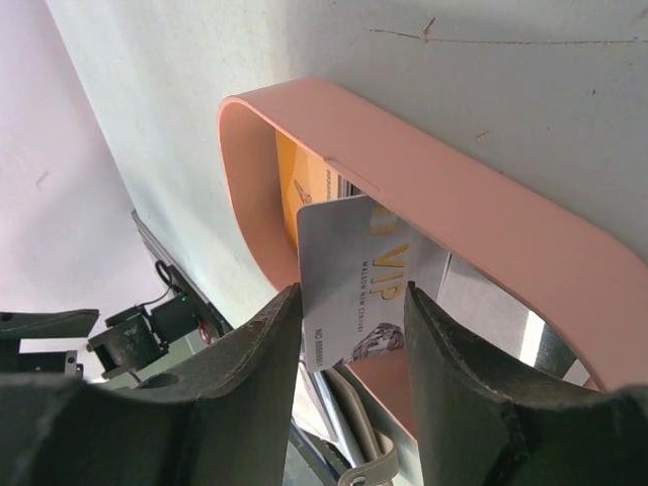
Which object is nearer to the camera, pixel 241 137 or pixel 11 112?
pixel 241 137

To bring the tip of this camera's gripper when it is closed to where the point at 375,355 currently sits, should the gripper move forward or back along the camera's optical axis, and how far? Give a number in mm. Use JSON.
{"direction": "forward", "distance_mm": 38}

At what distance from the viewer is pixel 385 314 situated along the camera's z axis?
169mm

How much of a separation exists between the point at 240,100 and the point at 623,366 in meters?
0.147

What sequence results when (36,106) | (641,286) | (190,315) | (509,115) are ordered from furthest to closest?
1. (36,106)
2. (190,315)
3. (509,115)
4. (641,286)

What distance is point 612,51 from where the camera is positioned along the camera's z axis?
9.5cm

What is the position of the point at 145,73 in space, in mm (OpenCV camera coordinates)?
(-162, -154, 409)

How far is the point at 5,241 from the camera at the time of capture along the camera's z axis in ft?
2.657

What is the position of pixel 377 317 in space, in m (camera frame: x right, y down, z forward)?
(0.021, 0.029, 0.168)

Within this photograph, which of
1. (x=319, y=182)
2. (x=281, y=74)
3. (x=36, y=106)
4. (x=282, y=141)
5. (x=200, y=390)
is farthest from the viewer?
(x=36, y=106)

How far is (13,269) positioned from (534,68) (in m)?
0.962

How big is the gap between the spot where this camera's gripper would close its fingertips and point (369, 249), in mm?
16

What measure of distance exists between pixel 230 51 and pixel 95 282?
829mm

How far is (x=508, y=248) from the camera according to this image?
0.104m

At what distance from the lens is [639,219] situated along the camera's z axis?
0.105m

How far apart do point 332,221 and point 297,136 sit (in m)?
0.031

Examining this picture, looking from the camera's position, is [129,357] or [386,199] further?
[129,357]

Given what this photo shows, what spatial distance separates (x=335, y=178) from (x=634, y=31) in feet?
0.318

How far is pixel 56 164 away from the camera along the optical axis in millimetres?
806

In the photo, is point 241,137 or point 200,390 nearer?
point 200,390

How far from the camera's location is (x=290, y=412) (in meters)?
0.117

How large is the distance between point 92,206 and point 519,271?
91.8cm

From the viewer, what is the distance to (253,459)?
79mm

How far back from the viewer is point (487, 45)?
120mm

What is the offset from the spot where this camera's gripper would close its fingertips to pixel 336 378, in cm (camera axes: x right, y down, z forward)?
(-0.1, 7.6, 15.3)

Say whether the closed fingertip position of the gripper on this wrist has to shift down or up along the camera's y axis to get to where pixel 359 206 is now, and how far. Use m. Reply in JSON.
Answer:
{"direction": "up", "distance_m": 0.028}

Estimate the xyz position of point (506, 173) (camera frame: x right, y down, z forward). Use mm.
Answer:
(57, -22, 133)
